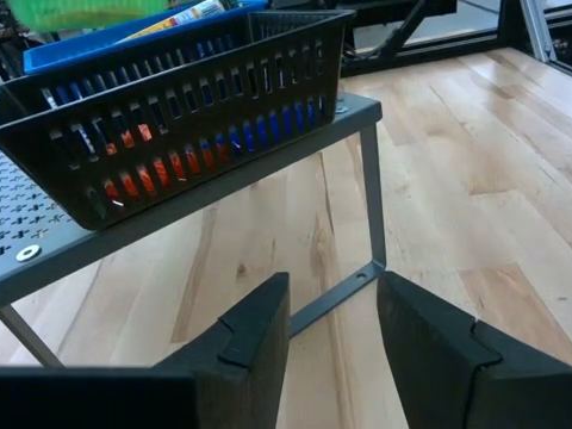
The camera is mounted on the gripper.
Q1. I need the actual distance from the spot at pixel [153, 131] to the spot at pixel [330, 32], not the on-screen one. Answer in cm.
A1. About 9.4 cm apart.

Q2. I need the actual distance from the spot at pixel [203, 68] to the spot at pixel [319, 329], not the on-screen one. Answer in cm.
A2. About 18.2 cm apart.

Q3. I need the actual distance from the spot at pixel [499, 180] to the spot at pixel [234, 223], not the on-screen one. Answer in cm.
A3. About 25.8 cm apart.

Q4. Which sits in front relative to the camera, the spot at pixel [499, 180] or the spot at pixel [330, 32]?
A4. Looks like the spot at pixel [330, 32].

